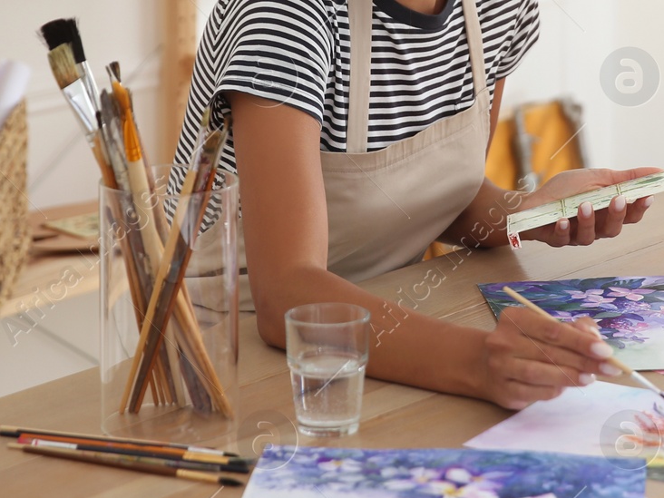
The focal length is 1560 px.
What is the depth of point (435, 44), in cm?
166.9
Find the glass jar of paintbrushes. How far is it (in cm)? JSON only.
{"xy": [170, 306], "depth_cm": 115.4}
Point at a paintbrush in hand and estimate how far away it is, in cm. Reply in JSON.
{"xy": [608, 359], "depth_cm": 118.6}
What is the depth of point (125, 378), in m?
1.190
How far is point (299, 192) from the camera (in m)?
1.408
